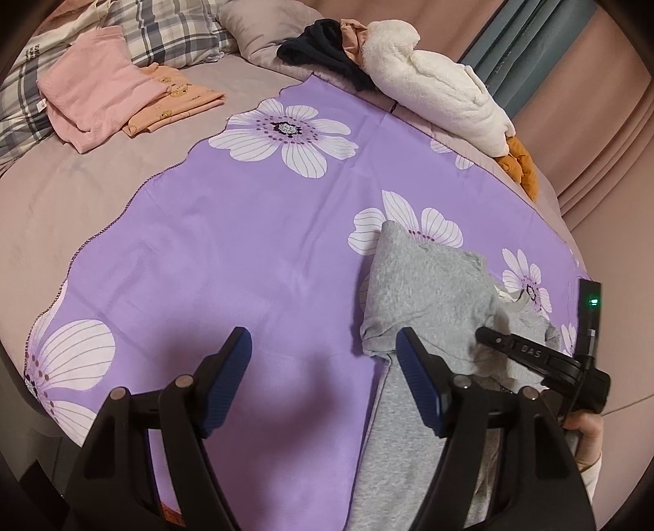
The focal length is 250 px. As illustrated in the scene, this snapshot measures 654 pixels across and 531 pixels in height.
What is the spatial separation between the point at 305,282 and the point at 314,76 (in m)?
0.57

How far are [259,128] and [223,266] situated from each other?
0.25 meters

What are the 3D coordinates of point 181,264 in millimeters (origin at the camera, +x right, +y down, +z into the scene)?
(-128, -2, 194)

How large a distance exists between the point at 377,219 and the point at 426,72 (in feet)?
1.34

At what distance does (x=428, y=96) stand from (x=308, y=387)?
58.8 centimetres

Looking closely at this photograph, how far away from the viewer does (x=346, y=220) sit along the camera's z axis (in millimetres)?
297

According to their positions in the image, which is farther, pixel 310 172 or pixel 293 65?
pixel 293 65

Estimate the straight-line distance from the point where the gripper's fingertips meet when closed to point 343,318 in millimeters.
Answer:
101

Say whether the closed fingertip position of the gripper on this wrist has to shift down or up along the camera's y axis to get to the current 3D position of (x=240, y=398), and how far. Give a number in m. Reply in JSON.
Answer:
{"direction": "down", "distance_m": 0.063}

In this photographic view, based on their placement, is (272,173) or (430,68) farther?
(430,68)

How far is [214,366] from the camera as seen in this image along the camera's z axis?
0.08 metres

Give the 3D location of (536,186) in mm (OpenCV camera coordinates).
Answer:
(750, -290, 634)

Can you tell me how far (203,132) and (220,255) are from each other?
21.7cm

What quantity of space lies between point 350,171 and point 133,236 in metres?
0.30

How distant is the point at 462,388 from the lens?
0.226ft

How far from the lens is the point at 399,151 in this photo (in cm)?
46.6

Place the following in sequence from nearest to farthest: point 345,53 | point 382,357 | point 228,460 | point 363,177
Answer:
point 228,460
point 382,357
point 363,177
point 345,53

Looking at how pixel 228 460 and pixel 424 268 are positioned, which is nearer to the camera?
pixel 228 460

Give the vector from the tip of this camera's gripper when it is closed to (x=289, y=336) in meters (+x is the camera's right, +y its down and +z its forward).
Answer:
(-0.032, 0.023, 0.070)

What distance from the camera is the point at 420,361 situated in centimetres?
8.8

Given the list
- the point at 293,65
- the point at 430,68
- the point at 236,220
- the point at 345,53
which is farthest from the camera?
the point at 293,65

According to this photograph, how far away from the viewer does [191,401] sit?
0.212 ft

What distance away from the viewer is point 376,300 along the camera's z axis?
8.26 inches

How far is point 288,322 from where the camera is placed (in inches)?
8.14

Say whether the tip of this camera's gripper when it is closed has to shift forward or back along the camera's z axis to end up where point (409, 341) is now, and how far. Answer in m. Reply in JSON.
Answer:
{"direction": "back", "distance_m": 0.027}

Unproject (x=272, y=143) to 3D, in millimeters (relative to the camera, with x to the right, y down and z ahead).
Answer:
(-80, -179, 329)

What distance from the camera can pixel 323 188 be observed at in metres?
0.31
